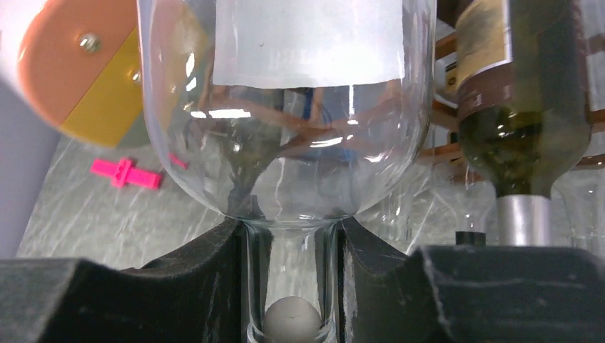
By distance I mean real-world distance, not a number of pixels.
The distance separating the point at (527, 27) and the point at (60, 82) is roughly 45.9 cm.
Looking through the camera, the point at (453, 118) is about 23.6 cm away.
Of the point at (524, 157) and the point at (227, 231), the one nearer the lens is the point at (227, 231).
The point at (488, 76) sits 19.6 cm from the camera.
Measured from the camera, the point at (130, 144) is 47.5 cm away.
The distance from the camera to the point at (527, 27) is 19.0 cm.
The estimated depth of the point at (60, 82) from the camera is 35.9 cm.
